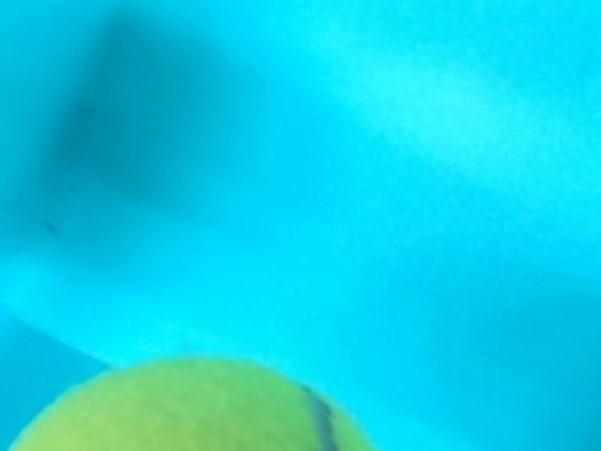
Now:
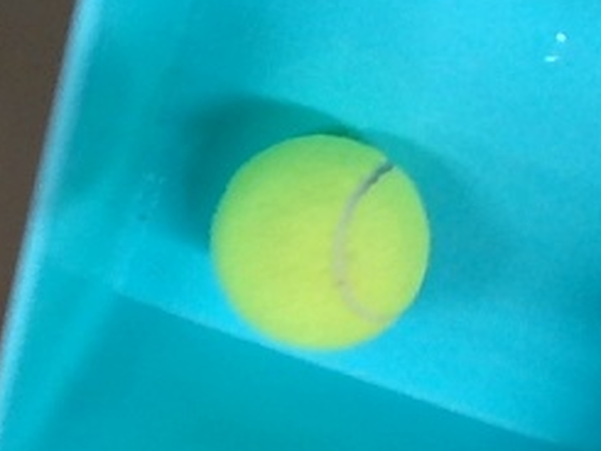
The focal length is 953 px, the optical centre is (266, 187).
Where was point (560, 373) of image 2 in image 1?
out of view
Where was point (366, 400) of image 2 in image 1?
out of view
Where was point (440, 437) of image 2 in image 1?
out of view
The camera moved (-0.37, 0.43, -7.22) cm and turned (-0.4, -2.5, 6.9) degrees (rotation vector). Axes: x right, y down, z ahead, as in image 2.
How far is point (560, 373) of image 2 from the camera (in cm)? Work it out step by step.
Match in image 1: out of view, so can't triangulate
Depth ≈ 35.6 cm
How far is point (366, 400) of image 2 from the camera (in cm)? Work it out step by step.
Match in image 1: out of view, so can't triangulate
Depth ≈ 36.3 cm
